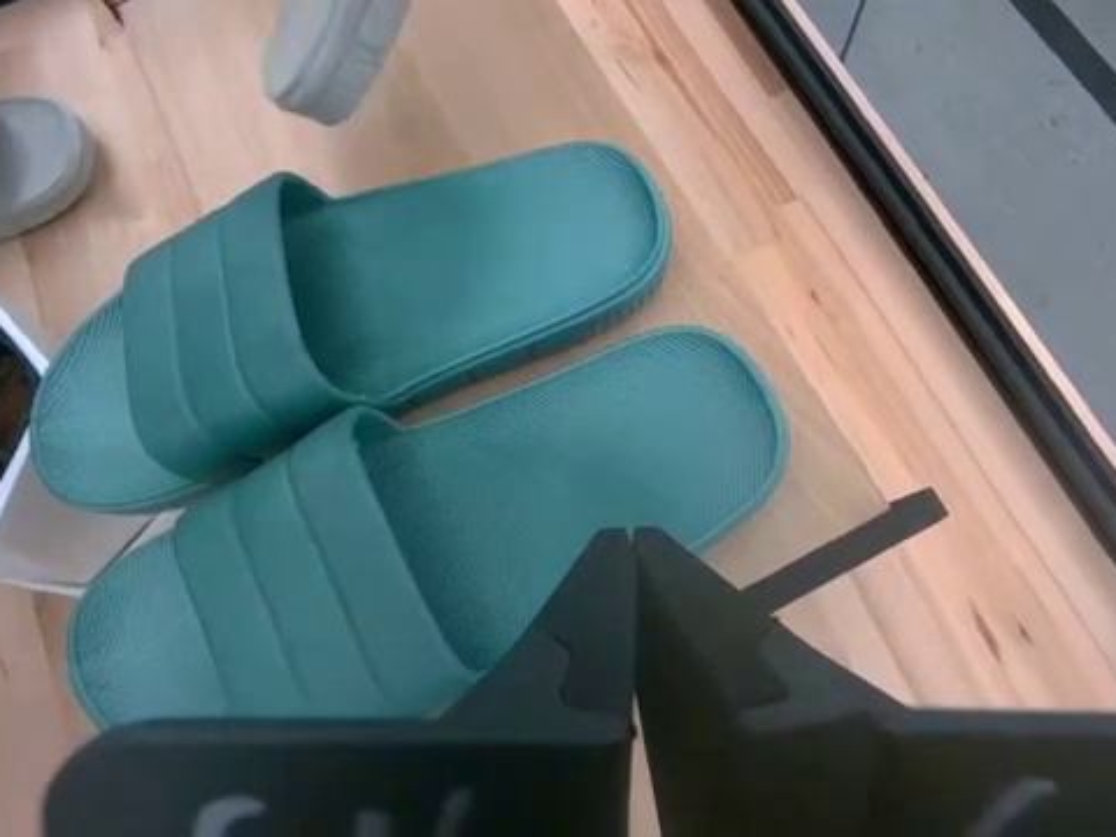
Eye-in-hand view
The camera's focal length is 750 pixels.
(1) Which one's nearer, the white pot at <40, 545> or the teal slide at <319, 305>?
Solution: Should be the teal slide.
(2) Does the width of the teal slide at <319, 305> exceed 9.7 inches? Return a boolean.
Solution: False
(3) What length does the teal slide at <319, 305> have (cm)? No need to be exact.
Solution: Looks like 26 centimetres.
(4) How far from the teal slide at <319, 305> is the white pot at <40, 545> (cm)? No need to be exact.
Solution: It's about 19 centimetres.
